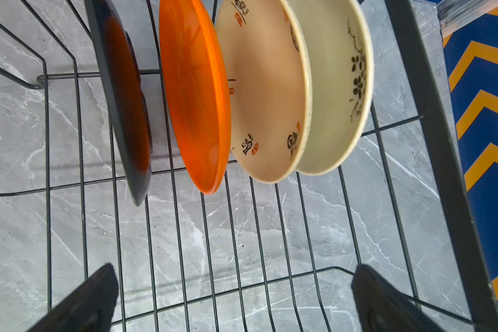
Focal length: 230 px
From which side should air be blown at the dark flower sprig to move it away from the photo's middle, left or right?
left
If the dark flower sprig were shoved to the left across the picture, would it head toward the middle or the edge?
the middle
